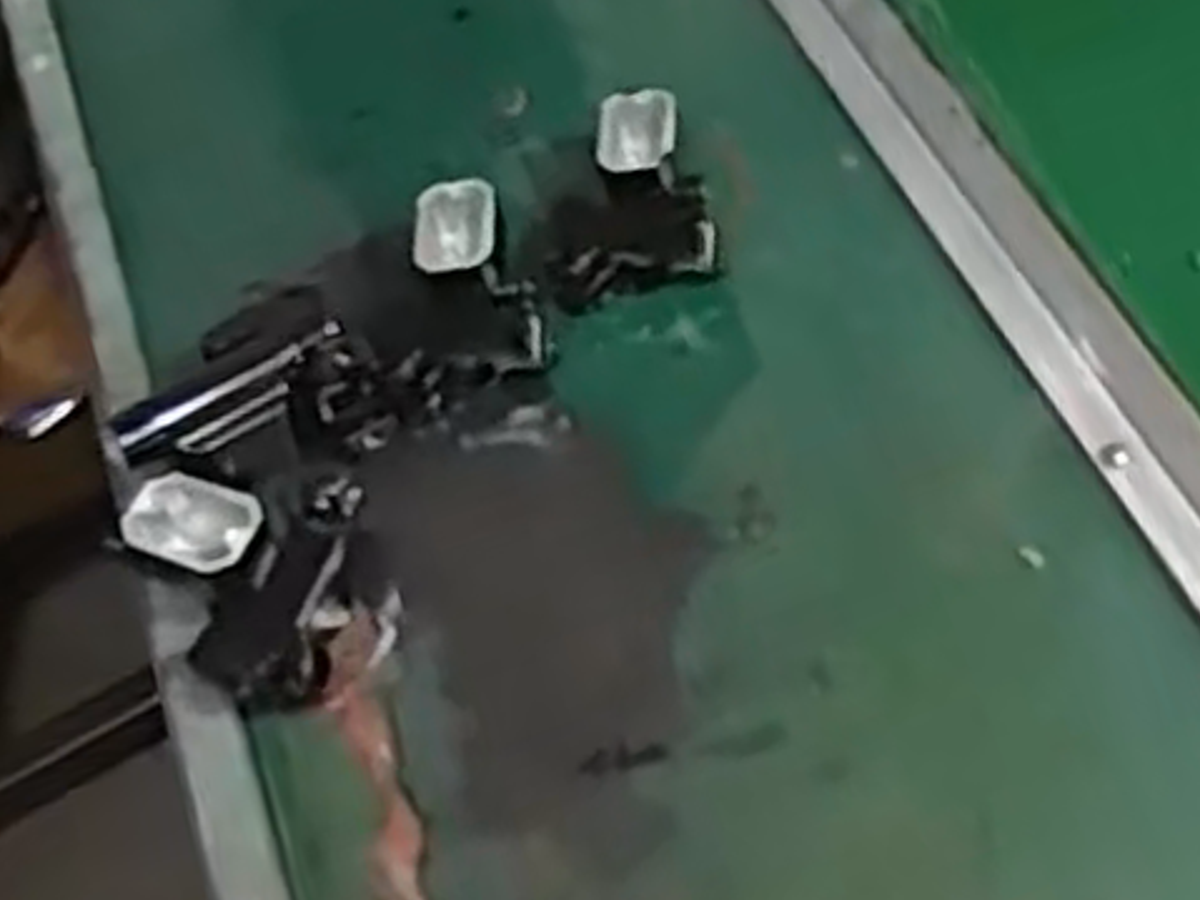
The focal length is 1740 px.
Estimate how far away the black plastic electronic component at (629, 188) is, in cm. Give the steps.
Edges: (632, 89), (632, 296)
True size ≈ 7.2 cm
Size in the image = 296 − 89 = 207 px
Depth = focal length × true size / size in the image = 1740 × 7.2 / 207 = 60.5 cm
